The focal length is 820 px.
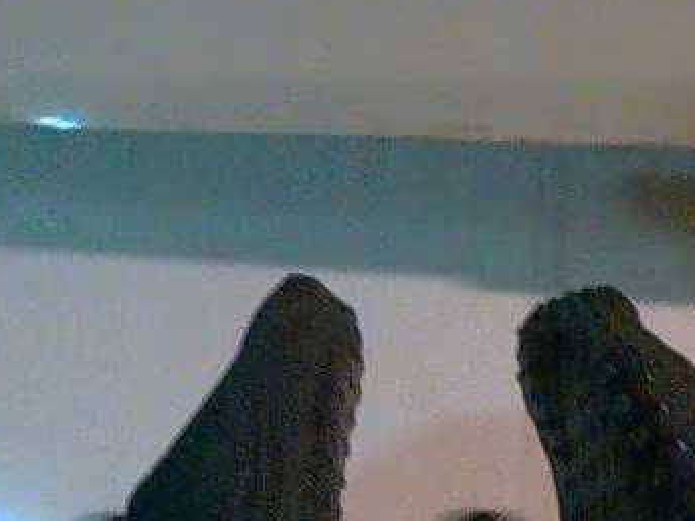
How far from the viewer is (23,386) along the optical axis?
71.9 cm

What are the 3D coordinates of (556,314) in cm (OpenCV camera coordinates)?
(2.5, 0.7, 9.8)

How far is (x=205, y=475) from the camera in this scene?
6.7 centimetres

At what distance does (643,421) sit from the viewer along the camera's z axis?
71 millimetres

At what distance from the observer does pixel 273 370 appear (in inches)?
3.12

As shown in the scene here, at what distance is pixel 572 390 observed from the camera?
88 millimetres

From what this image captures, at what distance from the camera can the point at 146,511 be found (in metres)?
0.067

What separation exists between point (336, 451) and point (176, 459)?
20 millimetres

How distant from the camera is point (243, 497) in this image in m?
0.064

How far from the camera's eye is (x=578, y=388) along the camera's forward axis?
0.087 meters

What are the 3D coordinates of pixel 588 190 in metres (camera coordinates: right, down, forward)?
(0.189, -0.054, 0.626)

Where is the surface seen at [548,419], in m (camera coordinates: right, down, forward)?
(0.024, 0.019, 0.097)

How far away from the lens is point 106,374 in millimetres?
700
